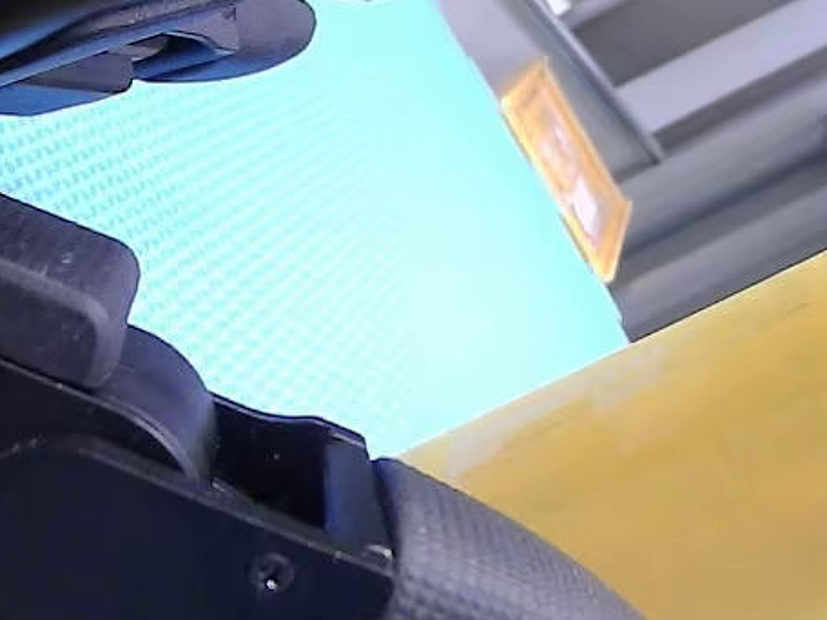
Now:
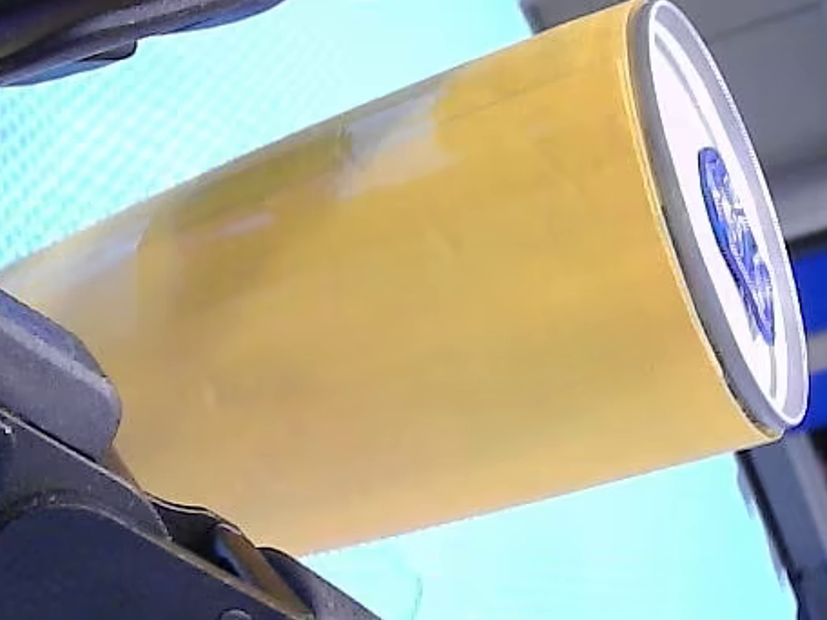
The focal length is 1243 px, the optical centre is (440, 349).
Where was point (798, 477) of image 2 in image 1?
out of view
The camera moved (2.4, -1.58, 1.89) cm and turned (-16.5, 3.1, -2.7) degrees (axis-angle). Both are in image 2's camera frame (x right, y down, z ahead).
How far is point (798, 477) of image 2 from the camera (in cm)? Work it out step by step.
Match in image 1: out of view, so can't triangulate
Estimated depth ≈ 310.4 cm
